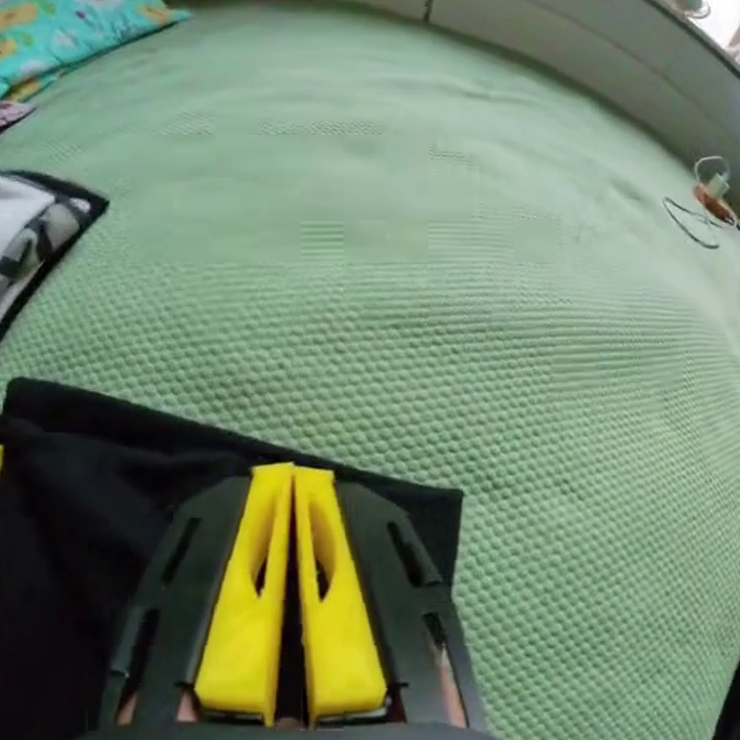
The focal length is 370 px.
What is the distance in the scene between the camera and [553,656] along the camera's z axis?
15.3 cm

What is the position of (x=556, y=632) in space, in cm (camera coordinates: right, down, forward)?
(11.3, 13.4, 16.0)

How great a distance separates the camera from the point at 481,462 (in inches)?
7.83

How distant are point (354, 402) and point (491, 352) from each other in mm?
96

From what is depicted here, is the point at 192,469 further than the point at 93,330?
No

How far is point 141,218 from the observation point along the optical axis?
0.24 m

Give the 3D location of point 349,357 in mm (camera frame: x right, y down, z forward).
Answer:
(-11, -7, 210)

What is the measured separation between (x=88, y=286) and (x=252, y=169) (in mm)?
159

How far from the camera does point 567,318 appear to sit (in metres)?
0.27

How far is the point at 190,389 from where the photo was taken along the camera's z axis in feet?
0.60

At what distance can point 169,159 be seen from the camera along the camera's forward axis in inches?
11.20

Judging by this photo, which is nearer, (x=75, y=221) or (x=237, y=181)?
(x=75, y=221)

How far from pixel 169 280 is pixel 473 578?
0.819ft

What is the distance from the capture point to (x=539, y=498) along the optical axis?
0.643 feet

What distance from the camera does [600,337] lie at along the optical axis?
26.7 cm

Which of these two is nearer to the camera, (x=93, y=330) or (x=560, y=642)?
(x=560, y=642)

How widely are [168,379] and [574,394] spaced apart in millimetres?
252

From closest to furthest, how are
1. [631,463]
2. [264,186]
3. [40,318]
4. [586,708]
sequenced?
1. [586,708]
2. [40,318]
3. [631,463]
4. [264,186]

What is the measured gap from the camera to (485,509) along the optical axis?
0.19 metres

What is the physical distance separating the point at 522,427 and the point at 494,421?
19mm

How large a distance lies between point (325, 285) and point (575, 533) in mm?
210

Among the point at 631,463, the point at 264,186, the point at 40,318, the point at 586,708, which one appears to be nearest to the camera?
the point at 586,708

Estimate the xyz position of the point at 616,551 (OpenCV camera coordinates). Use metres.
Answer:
(0.160, 0.098, 0.188)
